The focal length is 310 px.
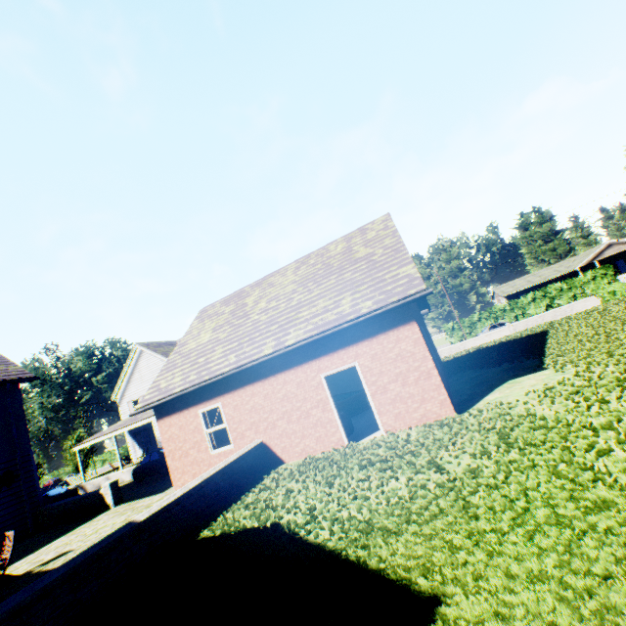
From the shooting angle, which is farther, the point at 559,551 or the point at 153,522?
the point at 153,522

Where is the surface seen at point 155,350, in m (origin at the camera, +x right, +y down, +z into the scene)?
(-16.08, 3.83, 31.86)

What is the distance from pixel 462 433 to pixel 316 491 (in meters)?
3.27

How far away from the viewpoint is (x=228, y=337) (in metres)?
12.7

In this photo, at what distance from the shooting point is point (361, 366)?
9.23m

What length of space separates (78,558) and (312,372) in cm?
640

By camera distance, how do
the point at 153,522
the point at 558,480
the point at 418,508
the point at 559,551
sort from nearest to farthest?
1. the point at 559,551
2. the point at 558,480
3. the point at 418,508
4. the point at 153,522

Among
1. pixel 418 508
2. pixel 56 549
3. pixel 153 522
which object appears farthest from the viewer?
pixel 56 549

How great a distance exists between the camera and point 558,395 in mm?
6734

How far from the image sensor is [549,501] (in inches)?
139

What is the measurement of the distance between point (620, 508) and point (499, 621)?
6.00 feet

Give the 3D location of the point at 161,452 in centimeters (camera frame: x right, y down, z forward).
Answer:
(-939, 866, 1945)

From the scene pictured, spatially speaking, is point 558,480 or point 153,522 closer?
point 558,480

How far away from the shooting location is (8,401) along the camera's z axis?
1479cm

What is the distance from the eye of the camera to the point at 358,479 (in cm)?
620

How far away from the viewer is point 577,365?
331 inches

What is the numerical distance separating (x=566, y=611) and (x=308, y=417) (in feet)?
25.5

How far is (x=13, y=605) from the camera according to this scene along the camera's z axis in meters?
4.21

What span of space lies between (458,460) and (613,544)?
2.83 m

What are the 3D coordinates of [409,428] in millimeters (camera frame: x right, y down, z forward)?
(2657, 3197, 8633)

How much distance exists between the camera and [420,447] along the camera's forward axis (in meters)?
6.69

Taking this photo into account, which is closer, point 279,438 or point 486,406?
point 486,406

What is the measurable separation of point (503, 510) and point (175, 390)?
10661mm
